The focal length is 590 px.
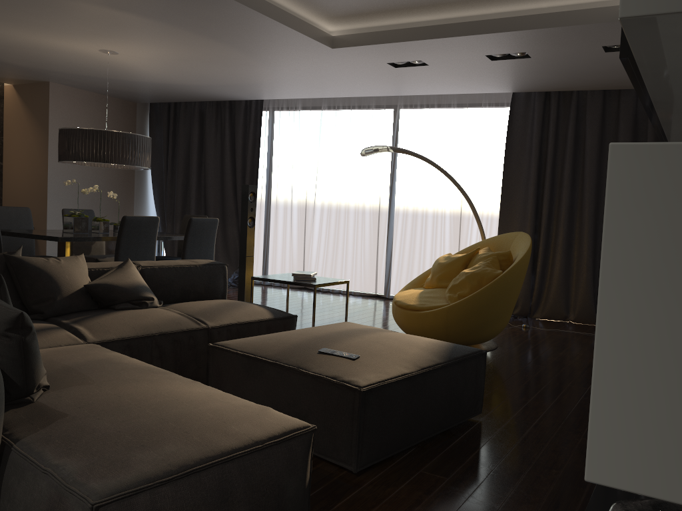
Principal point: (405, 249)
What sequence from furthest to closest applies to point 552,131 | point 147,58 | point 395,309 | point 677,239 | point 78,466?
1. point 552,131
2. point 147,58
3. point 395,309
4. point 78,466
5. point 677,239

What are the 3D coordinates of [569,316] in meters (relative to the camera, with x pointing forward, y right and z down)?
(6.53, 1.82, 0.74)

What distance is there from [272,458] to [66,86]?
24.2 feet

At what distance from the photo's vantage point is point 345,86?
21.6ft

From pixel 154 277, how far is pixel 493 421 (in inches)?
94.6

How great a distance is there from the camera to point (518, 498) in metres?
2.31

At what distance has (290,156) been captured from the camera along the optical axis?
8052 millimetres

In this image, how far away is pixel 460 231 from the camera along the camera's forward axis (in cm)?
718

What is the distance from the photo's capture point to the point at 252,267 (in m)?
4.82

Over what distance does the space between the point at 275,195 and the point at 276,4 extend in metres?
3.89

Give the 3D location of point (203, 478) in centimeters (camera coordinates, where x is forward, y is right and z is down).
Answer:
(159, -55, 62)

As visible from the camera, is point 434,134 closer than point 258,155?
Yes

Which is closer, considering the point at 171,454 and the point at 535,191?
the point at 171,454

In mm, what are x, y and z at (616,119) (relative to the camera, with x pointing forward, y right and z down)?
(6205, 2236, -1381)

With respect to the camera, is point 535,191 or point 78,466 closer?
point 78,466

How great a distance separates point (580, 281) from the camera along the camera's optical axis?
20.9ft

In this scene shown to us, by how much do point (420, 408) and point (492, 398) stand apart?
1.04 meters

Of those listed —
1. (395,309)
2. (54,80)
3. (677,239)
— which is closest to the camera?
(677,239)

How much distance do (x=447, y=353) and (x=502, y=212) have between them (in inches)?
151

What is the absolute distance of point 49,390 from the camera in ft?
6.59

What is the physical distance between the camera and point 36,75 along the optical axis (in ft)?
22.7

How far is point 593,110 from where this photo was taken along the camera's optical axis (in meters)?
6.19

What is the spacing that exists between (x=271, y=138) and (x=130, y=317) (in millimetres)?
5298
